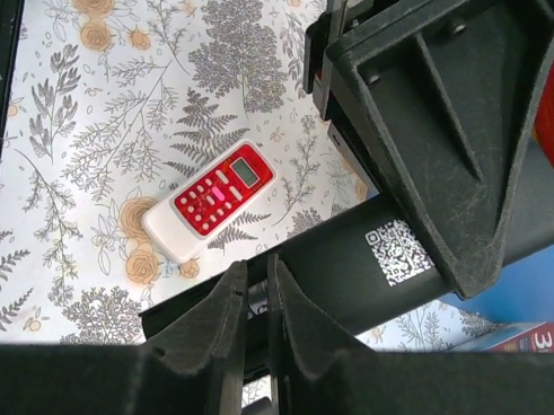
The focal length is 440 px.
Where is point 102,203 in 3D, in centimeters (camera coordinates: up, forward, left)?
(0.3, 36.3, 14.6)

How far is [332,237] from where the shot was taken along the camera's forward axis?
146 mm

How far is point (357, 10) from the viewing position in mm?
120

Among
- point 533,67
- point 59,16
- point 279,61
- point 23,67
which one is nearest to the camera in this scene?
point 533,67

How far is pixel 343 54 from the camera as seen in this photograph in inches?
4.83

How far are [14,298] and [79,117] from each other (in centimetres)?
15.6

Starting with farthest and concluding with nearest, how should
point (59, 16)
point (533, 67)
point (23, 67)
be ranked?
point (59, 16) → point (23, 67) → point (533, 67)

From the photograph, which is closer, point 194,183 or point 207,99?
point 194,183

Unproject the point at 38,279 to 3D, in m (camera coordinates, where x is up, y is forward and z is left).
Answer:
(-0.055, 0.330, 0.182)

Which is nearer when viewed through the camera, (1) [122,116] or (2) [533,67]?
(2) [533,67]

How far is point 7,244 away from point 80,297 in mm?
68

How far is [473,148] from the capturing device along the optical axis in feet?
0.445

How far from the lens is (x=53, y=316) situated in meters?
0.328

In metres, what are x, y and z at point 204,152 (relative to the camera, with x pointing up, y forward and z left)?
(0.051, 0.414, 0.068)

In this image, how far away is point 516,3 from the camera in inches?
5.35

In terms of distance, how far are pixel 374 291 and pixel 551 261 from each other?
9.49 inches

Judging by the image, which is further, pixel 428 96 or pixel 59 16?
pixel 59 16

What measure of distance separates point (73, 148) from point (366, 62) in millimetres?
310

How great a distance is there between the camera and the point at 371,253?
0.143 m

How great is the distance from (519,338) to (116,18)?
51.7cm

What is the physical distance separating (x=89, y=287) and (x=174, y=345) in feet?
0.980

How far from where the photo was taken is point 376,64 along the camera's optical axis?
0.128 m

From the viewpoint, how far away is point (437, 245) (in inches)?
5.25
